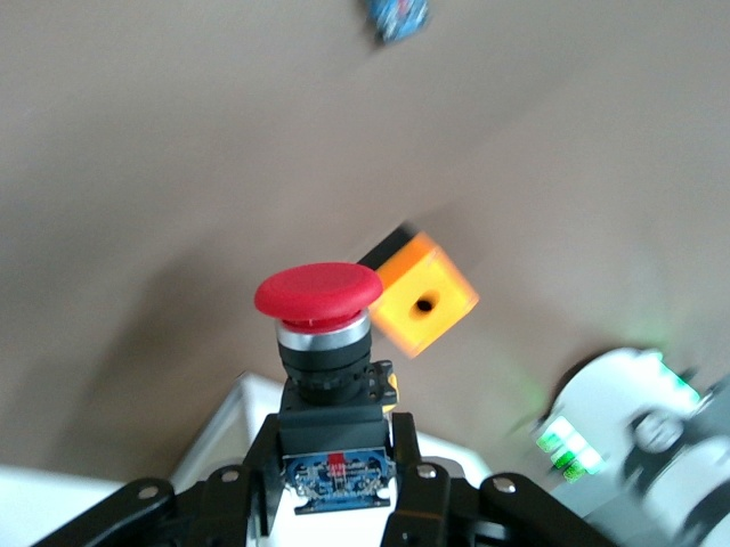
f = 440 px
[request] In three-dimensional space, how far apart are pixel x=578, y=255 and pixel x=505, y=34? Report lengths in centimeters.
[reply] 25.6
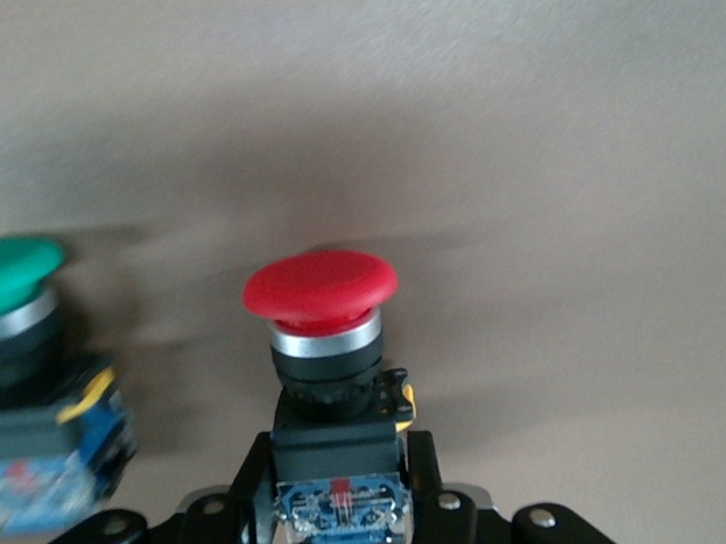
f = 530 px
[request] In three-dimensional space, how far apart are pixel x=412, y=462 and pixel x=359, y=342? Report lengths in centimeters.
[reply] 3.5
